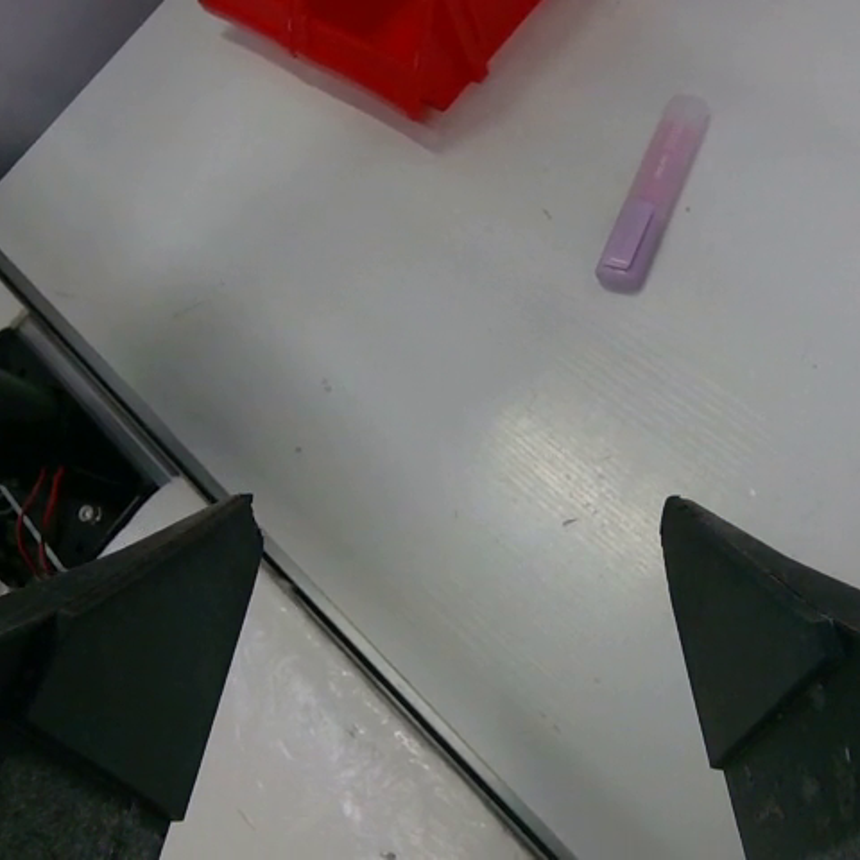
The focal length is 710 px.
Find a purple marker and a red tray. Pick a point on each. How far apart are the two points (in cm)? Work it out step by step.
Purple marker: pixel (635, 242), depth ≈ 35.9 cm
Red tray: pixel (416, 52), depth ≈ 39.3 cm
Gap across the image ≈ 16.4 cm
Depth gap = 39.3 - 35.9 = 3.4 cm
Straight-line distance = sqrt(gap across the image^2 + depth gap^2) = sqrt(16.4^2 + 3.4^2) = 16.7 cm
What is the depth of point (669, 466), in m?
0.33
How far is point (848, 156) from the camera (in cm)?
35.4
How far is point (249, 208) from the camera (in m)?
0.47
